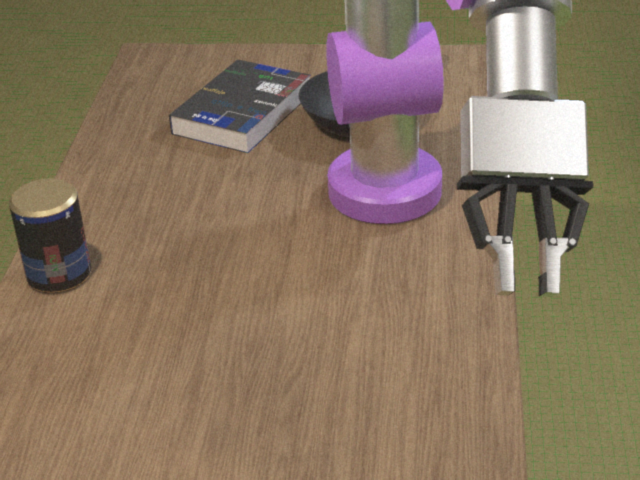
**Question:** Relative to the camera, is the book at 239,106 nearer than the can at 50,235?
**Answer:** No.

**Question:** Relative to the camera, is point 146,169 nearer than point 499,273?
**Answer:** No.

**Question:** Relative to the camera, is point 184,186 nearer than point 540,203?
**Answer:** No.

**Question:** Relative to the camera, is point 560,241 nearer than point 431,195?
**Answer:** Yes.

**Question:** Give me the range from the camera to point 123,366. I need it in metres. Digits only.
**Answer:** 1.22

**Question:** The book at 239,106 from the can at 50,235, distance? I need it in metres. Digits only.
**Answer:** 0.41

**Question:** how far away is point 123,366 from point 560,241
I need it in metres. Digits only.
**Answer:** 0.52

